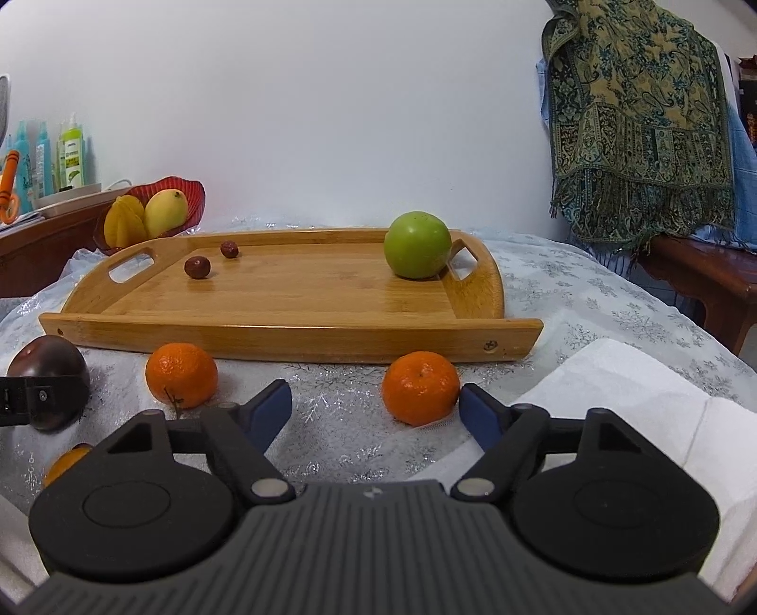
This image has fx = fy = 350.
Q: Before I pick it up, is the fruit seen at <421, 383> wider than 0.02 metres?
A: yes
Q: Can I get the width of the green apple seen at <416, 242>? Measure in m.
A: 0.057
Q: Which is nearest the camera out of the fruit seen at <421, 383> and the green apple seen at <416, 242>?
A: fruit
Q: Where along the depth axis is the patterned shawl, counting from the camera? Measure in m.
A: 0.491
